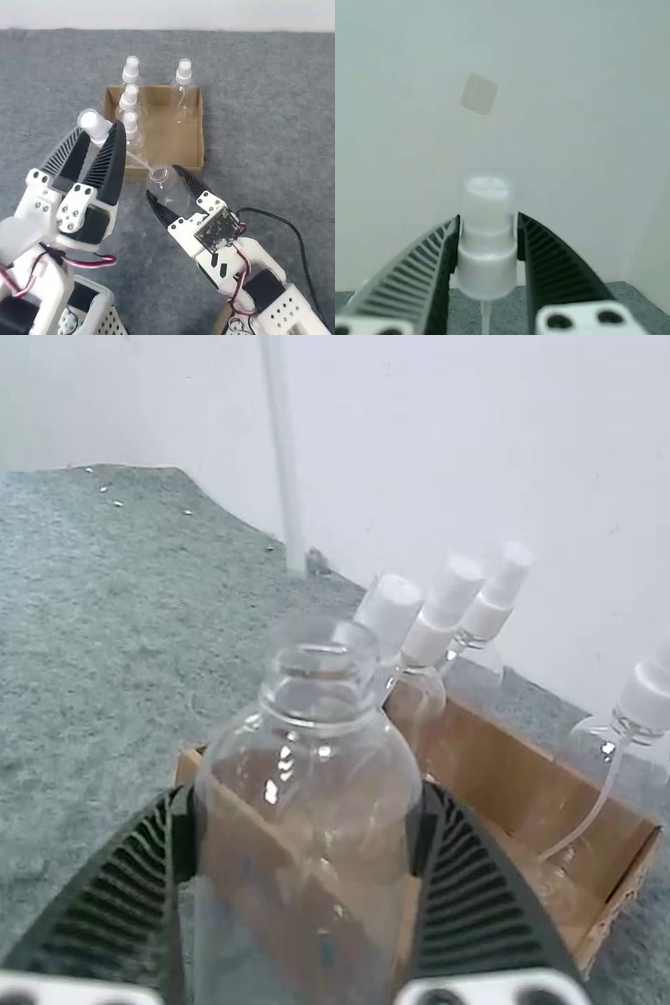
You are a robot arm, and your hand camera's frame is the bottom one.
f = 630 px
The z-distance from the camera to the point at x=324, y=807 is 114 millimeters.
The range from the camera to the point at x=82, y=587 is 462 millimeters.
The point at x=429, y=541 appears at a camera distance of 530 millimeters.
The segment joining the point at x=567, y=665 and the point at x=422, y=426 has a length of 223 millimeters.
Looking through the camera, the point at x=543, y=759 is about 314 millimeters away.
